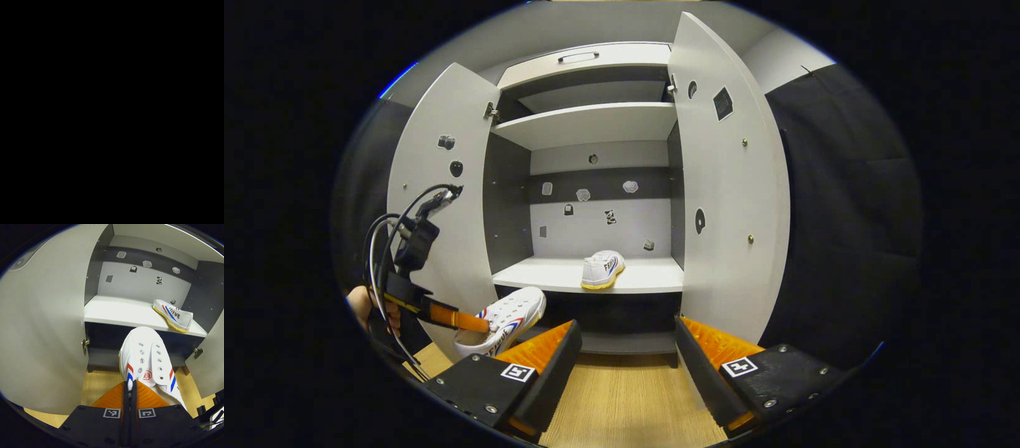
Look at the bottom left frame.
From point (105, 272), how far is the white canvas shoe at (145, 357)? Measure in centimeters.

46.8 centimeters

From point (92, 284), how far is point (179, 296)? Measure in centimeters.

46.2 centimeters

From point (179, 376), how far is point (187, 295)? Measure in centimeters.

53.3 centimeters

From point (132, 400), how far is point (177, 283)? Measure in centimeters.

59.3 centimeters

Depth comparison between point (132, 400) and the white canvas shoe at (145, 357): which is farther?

the white canvas shoe at (145, 357)

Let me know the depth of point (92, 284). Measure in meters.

0.329 meters

